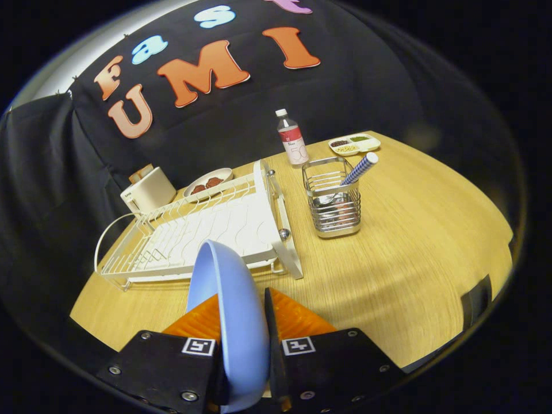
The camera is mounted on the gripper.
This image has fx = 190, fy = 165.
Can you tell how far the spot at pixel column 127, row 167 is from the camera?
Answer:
79.0 cm
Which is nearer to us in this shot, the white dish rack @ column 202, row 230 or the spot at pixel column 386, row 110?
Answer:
The white dish rack @ column 202, row 230
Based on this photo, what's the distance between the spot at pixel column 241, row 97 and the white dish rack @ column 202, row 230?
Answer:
60.8 cm
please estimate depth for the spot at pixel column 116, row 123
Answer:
61.8 cm
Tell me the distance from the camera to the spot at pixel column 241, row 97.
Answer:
62.1 cm
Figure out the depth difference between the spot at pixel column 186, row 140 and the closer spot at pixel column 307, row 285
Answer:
49.8 cm
